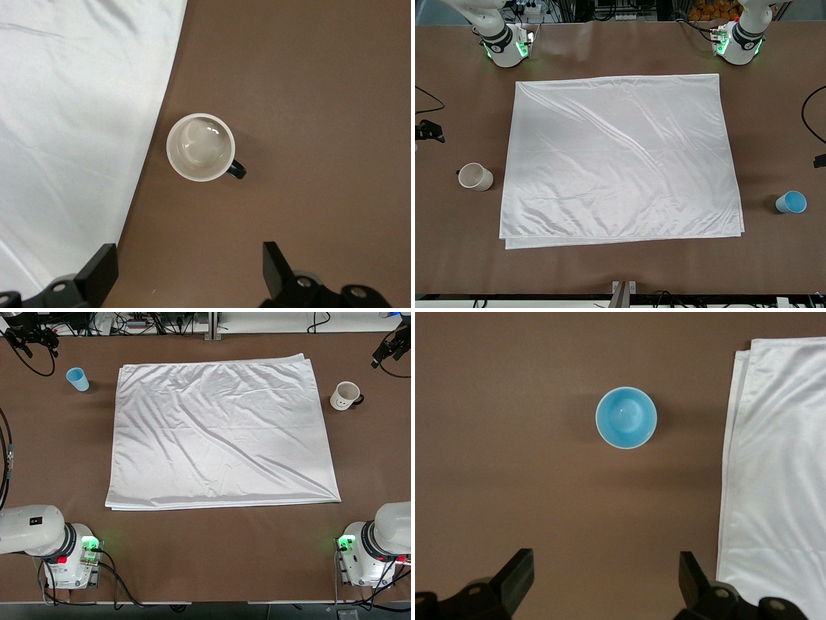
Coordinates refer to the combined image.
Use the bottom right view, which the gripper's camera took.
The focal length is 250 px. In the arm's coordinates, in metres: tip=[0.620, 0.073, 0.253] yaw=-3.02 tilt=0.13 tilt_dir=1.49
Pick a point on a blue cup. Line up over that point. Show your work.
Blue cup: at (626, 418)
Spot straight below the gripper: (620, 473)
Gap right in the picture: about 0.013 m
Gap up in the picture: about 0.089 m
Picture right, in the arm's axes = (cos(yaw), sin(yaw)) = (cos(-3.02), sin(-3.02)) = (-0.993, -0.121)
Picture up, in the arm's axes = (-sin(yaw), cos(yaw)) = (0.121, -0.993)
Move = gap right * picture right + gap up * picture up = 0.013 * (-0.993, -0.121) + 0.089 * (0.121, -0.993) = (-0.002, -0.090) m
New position = tip + move = (0.620, 0.073) + (-0.002, -0.090) = (0.618, -0.017) m
Length of the move = sqrt((-0.002)^2 + (-0.090)^2) = 0.090 m
Already lined up (within 0.02 m)? 0.090 >= 0.02, so no
